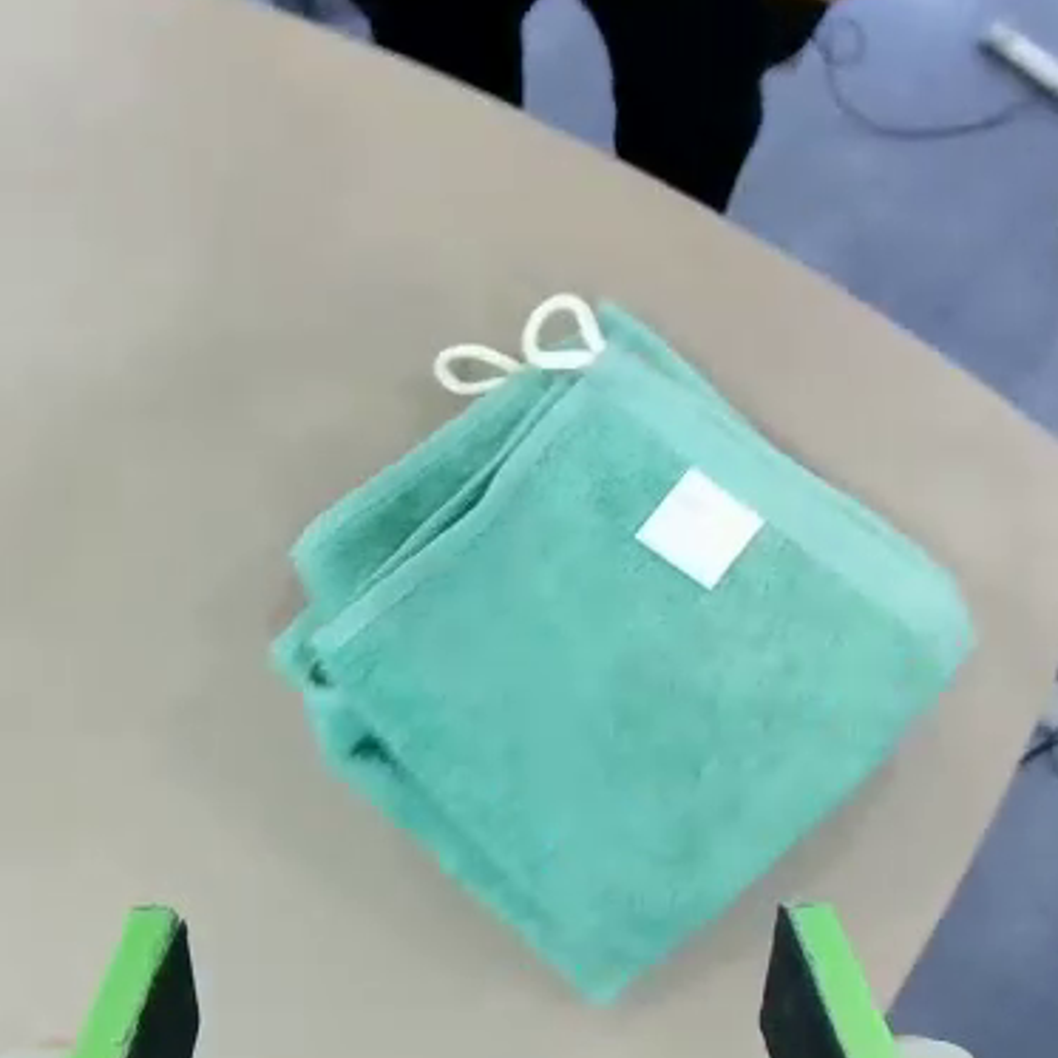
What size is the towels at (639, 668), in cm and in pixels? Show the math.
Physical size ≈ 18.8 cm
Edge pixels: (412, 454), (811, 830)
Size in the image = √((811 - 412)² + (830 - 454)²) = 548 px
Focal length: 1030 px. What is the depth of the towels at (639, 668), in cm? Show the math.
Distance from the camera = focal length × physical size / size in the image = 1030 × 18.8 / 548 = 35.3 cm
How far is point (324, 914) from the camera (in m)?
0.379
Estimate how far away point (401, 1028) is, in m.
0.375
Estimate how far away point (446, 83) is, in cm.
40.6
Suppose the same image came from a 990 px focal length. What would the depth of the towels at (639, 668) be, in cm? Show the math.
Distance from the camera = focal length × physical size / size in the image = 990 × 18.8 / 548 = 34.0 cm
